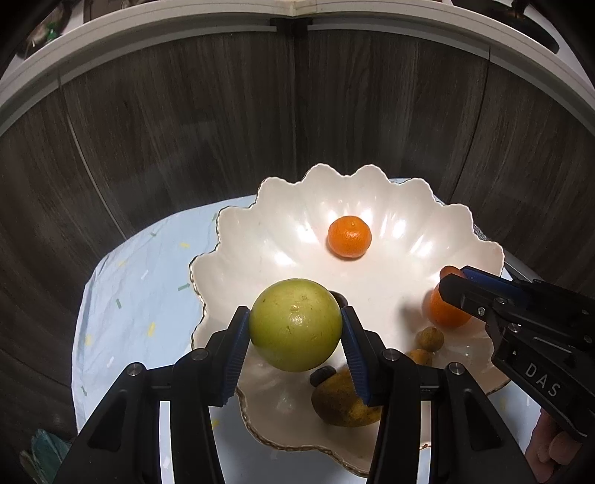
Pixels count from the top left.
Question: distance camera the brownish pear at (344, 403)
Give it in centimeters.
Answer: Roughly 11.3 cm.

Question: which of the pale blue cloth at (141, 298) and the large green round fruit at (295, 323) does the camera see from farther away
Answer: The pale blue cloth is deeper.

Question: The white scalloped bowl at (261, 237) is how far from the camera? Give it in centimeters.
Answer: I'd estimate 22.4 cm.

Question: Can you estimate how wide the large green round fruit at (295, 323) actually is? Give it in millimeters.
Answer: The large green round fruit at (295, 323): about 43 mm.

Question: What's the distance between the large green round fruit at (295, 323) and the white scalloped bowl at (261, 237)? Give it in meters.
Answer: Around 0.144 m.

